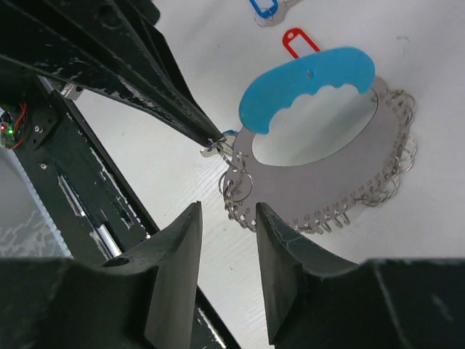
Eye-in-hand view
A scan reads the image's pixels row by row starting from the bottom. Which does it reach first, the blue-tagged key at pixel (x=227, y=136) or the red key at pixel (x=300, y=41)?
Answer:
the blue-tagged key
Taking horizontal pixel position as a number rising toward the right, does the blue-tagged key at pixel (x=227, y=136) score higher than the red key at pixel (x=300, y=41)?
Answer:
no
